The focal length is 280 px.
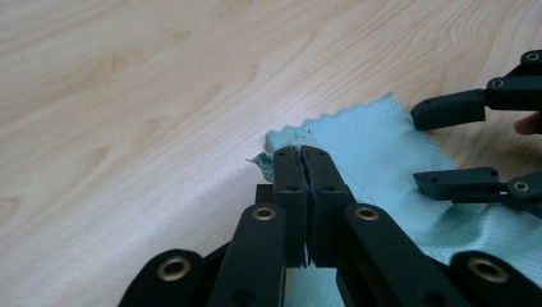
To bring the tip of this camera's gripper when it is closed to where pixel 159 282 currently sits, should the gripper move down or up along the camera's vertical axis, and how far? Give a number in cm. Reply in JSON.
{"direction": "down", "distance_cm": 1.8}

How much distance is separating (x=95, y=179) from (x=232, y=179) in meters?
0.078

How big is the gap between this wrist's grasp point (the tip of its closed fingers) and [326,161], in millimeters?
17

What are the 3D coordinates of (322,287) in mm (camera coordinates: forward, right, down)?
(131, 24, 63)

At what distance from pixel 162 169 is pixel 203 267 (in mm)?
118

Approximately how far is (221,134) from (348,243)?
0.414 feet

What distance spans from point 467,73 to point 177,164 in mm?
239

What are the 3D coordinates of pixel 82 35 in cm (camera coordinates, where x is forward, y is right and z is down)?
(20.8, -14.3, -9.0)

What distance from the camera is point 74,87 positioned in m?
0.186

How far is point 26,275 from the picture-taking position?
0.442ft

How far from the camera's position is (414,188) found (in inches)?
6.85

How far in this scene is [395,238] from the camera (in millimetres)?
63

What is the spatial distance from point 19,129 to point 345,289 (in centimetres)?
20.4

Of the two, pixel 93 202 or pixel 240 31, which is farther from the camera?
pixel 240 31

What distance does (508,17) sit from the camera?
26.9 centimetres

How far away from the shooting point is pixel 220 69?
0.205 metres

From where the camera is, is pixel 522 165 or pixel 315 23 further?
pixel 315 23

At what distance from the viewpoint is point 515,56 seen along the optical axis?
24.3 cm

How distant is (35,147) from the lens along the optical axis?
0.164 m

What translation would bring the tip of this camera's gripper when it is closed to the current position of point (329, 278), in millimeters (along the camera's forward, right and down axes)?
(21, 19, 53)

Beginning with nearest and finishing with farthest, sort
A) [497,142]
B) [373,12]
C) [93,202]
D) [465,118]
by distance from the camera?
1. [93,202]
2. [465,118]
3. [497,142]
4. [373,12]

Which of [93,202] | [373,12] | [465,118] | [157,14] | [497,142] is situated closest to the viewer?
[93,202]

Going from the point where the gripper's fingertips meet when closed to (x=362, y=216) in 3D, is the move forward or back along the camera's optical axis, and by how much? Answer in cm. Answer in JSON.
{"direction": "back", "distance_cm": 4.2}

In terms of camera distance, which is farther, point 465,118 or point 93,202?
point 465,118

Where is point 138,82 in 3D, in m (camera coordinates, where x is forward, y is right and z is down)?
(0.193, -0.093, -0.050)

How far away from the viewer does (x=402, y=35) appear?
9.51 inches

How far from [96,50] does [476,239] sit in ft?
0.877
